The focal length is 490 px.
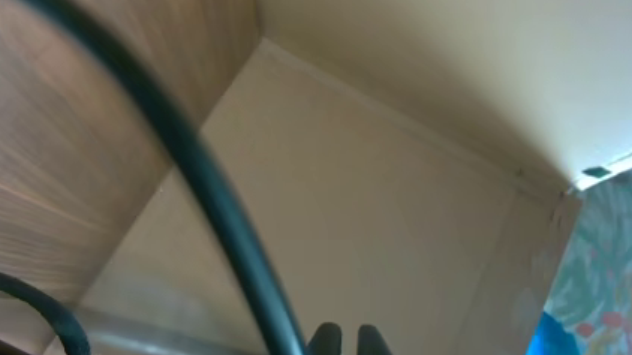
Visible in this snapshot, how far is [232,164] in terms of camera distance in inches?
39.66

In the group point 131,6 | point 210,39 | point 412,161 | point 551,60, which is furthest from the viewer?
point 412,161

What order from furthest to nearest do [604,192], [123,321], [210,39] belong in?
[604,192] > [123,321] > [210,39]

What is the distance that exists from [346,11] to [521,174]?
0.51m

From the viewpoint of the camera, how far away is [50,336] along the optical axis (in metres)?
0.89

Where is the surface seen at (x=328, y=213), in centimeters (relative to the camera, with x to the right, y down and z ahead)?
(2.8, 7.3, 99.2)

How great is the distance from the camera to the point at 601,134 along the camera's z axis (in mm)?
767

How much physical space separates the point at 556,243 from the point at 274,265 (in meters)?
0.58

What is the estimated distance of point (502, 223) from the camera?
99.1cm

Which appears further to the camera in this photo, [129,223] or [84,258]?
[129,223]

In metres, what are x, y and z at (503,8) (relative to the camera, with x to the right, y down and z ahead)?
(0.255, -0.230, 0.638)

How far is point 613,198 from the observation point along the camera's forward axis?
8.733ft

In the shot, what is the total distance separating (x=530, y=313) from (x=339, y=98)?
1.962 ft

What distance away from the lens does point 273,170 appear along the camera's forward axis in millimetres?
1009

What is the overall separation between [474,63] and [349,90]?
338 mm

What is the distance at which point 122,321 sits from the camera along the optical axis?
93.0 centimetres

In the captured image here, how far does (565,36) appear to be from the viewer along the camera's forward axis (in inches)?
24.52

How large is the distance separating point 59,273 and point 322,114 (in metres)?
0.57

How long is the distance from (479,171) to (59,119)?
30.70 inches

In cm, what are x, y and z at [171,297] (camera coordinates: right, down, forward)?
(-27.1, 22.6, 94.0)

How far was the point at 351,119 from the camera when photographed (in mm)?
1044

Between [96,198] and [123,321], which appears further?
[123,321]

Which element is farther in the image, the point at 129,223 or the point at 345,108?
the point at 345,108
